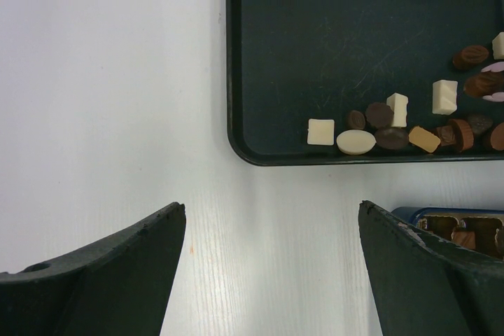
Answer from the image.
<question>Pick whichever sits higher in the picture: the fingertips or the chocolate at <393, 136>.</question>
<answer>the chocolate at <393, 136></answer>
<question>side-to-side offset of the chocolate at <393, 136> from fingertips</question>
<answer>right 12.7 cm</answer>
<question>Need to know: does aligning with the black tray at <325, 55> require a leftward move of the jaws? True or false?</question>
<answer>false</answer>
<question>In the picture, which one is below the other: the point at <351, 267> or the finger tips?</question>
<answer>the point at <351, 267></answer>
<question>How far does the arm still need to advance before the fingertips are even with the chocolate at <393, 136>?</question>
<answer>approx. 14.6 cm</answer>
